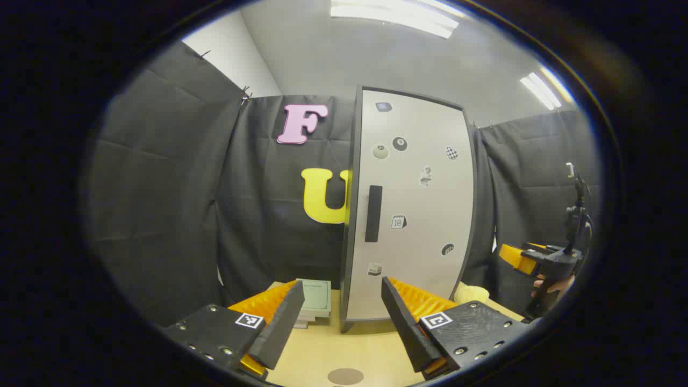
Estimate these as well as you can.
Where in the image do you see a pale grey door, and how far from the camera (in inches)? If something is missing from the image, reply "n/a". [414, 209], 18.4 in
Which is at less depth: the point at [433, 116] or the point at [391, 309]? the point at [391, 309]
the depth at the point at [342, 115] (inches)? Maybe 44.2 in.
